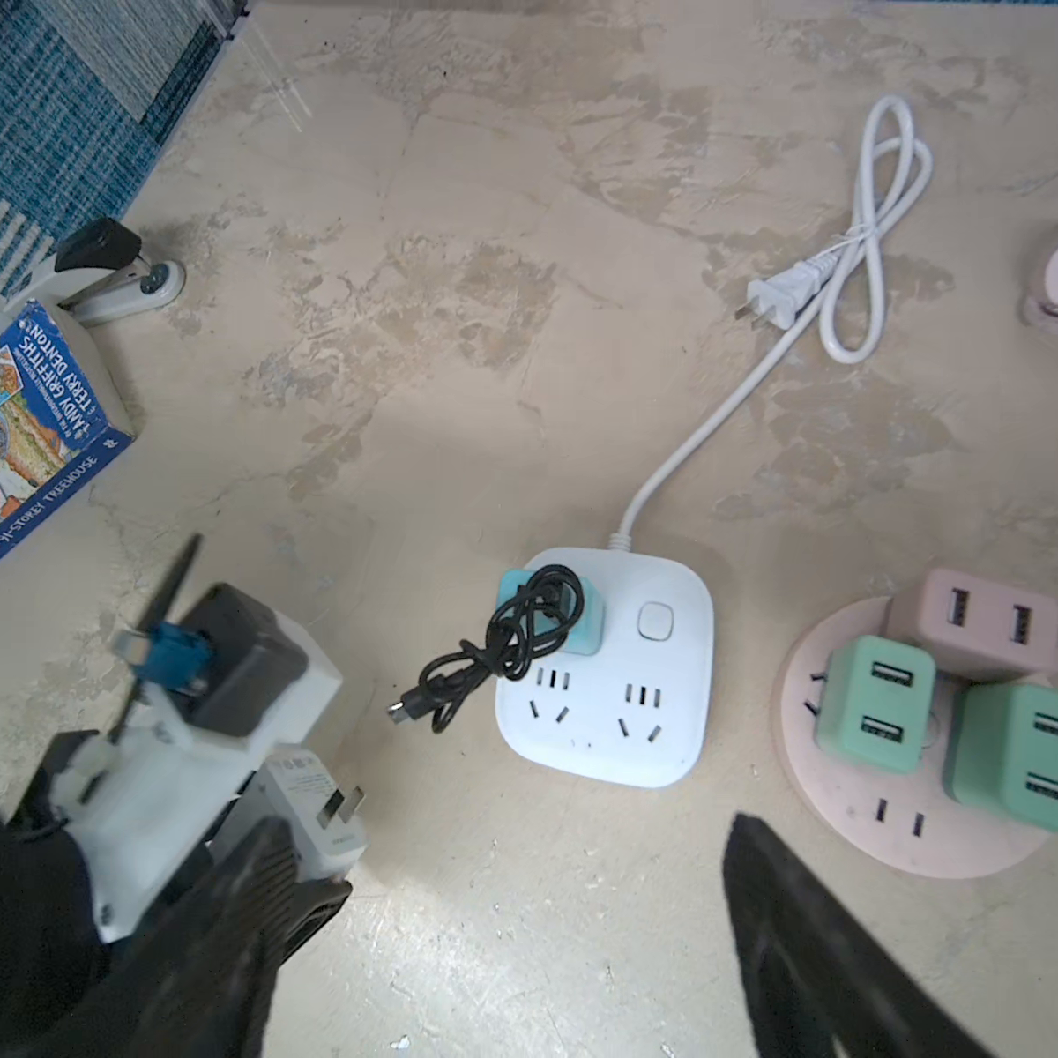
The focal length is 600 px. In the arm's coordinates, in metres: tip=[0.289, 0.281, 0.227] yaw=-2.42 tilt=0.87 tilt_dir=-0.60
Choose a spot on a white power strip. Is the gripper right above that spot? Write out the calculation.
White power strip: pixel (626, 724)
Going straight down, the gripper lands at: (630, 799)
Error right in the image ≈ 0.004 m
Error up in the image ≈ 0.030 m
Image right, in the arm's axes = (cos(yaw), sin(yaw)) = (cos(-2.42), sin(-2.42)) = (-0.751, -0.661)
Image up, in the arm's axes = (-sin(yaw), cos(yaw)) = (0.661, -0.751)
Move = error right × image right + error up × image up = 0.004 × (-0.751, -0.661) + 0.030 × (0.661, -0.751) = (0.017, -0.025) m
Target = tip + move = (0.289, 0.281) + (0.017, -0.025) = (0.306, 0.256) m
Distance to move = √(0.017² + (-0.025)²) = 0.030 m
Lined up (within 0.02 m)? 0.030 ≥ 0.02, so no
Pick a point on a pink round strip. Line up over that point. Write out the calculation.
Pink round strip: pixel (910, 825)
Going straight down, the gripper lands at: (630, 799)
Error right in the image ≈ 0.109 m
Error up in the image ≈ -0.007 m
Image right, in the arm's axes = (cos(yaw), sin(yaw)) = (cos(-2.42), sin(-2.42)) = (-0.751, -0.661)
Image up, in the arm's axes = (-sin(yaw), cos(yaw)) = (0.661, -0.751)
Move = error right × image right + error up × image up = 0.109 × (-0.751, -0.661) + (-0.007) × (0.661, -0.751) = (-0.086, -0.067) m
Target = tip + move = (0.289, 0.281) + (-0.086, -0.067) = (0.203, 0.214) m
Distance to move = √((-0.086)² + (-0.067)²) = 0.109 m
Lined up before the move (within 0.02 m)? 0.109 ≥ 0.02, so no
